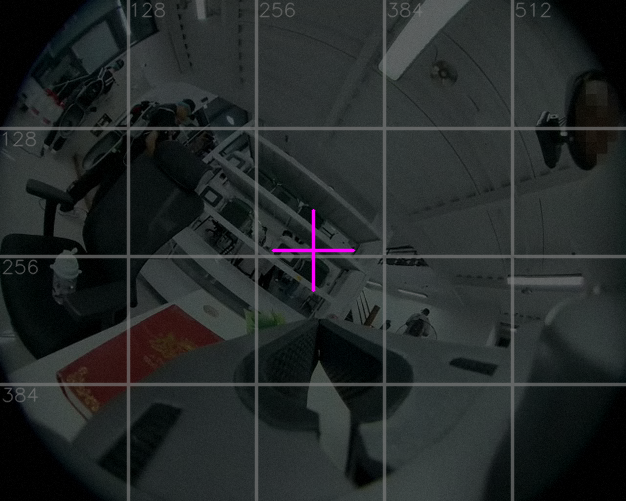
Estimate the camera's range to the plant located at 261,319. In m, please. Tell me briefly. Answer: The depth is 0.28 m.
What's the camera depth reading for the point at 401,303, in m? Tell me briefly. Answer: I'd say 4.58 m.
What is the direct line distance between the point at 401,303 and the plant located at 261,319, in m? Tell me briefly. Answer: About 5.64 m, straight-line.
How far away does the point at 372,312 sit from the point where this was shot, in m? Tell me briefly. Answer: Estimated at 4.01 m.
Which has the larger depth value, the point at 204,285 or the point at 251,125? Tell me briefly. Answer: I'd go with the point at 204,285.
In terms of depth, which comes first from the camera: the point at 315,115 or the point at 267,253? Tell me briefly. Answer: The point at 267,253 is the nearer one.
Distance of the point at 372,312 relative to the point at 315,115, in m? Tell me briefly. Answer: Roughly 4.75 m.
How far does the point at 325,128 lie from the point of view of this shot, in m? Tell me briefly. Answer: Looks like 1.57 m.
